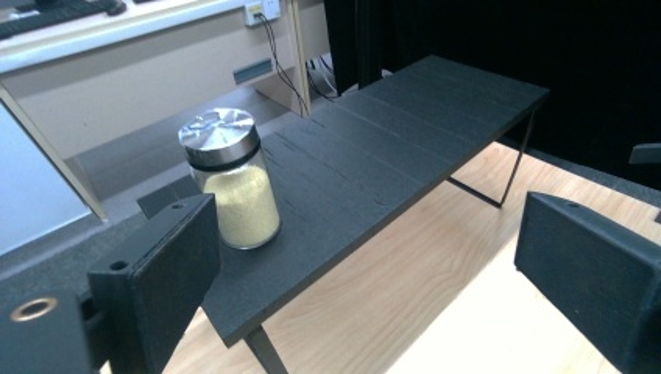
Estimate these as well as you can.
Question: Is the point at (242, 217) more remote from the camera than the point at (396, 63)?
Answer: No

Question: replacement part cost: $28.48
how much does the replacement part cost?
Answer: the replacement part costs $28.48.

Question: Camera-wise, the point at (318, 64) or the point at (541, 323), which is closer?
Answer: point at (541, 323)

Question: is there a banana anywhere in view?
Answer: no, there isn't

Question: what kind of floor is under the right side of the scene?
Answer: light wood-look floor

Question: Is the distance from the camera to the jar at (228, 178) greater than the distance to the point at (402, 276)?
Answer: No

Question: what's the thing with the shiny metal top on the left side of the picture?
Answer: it's a clear jar with pale yellow stuff inside.

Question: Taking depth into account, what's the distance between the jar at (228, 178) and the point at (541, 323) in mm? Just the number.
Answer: 395

